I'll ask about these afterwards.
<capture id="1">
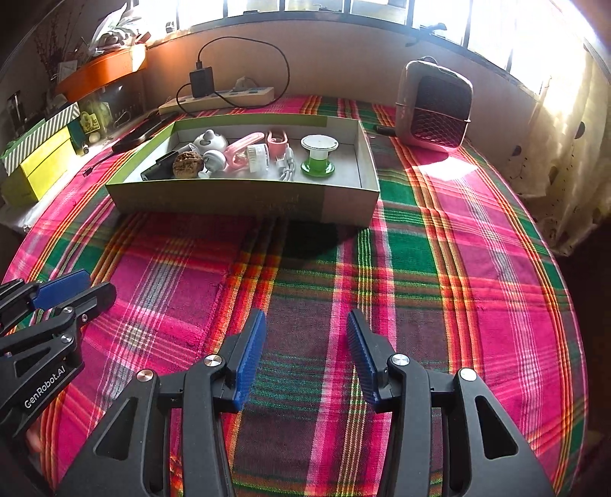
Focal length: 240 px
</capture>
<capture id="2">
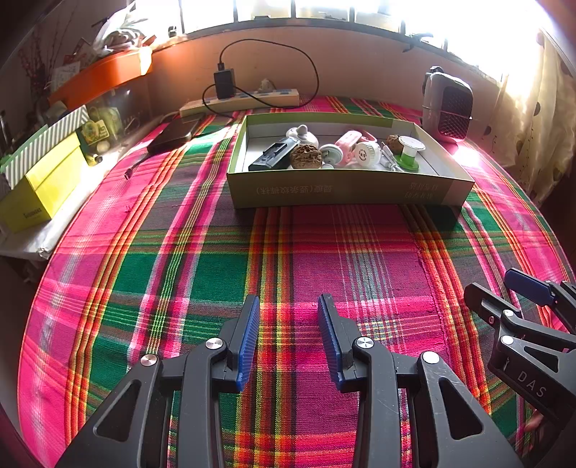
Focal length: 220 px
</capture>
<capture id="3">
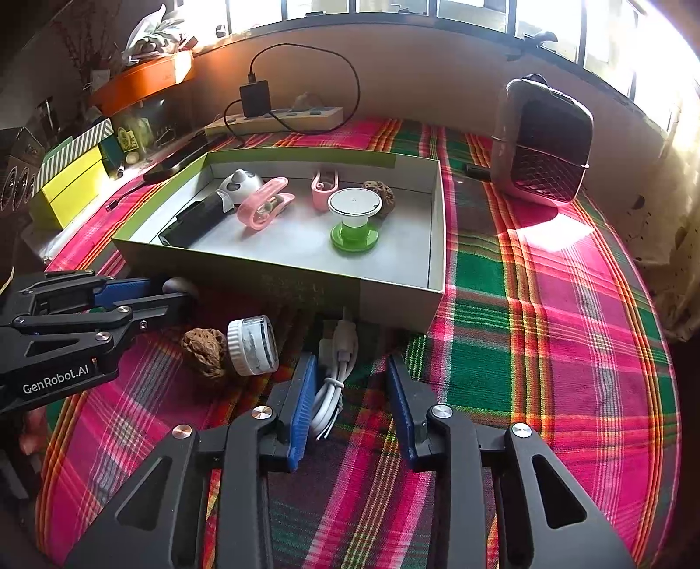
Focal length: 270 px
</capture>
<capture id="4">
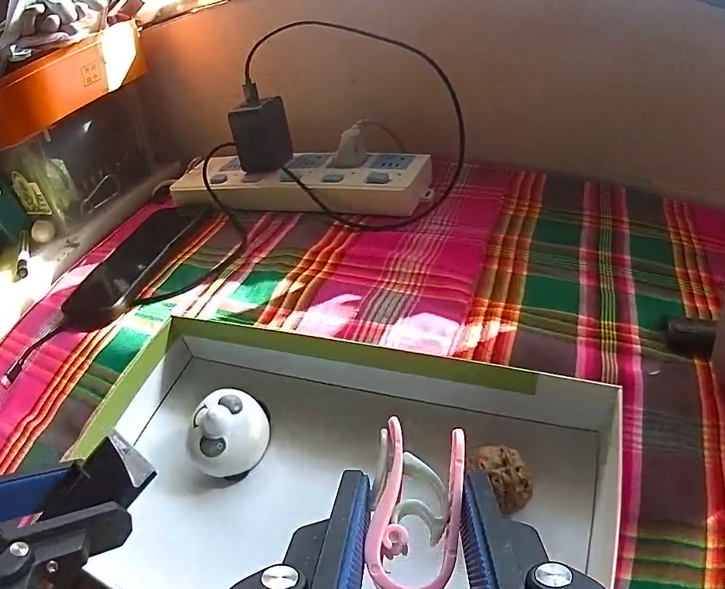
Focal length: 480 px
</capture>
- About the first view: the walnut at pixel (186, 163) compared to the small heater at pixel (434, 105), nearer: the walnut
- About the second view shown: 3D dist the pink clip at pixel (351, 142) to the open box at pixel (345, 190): 8.2 centimetres
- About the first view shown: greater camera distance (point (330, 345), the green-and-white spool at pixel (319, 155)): the green-and-white spool at pixel (319, 155)
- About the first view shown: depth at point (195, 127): 25.0 centimetres
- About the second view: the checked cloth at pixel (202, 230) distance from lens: 16.9 centimetres
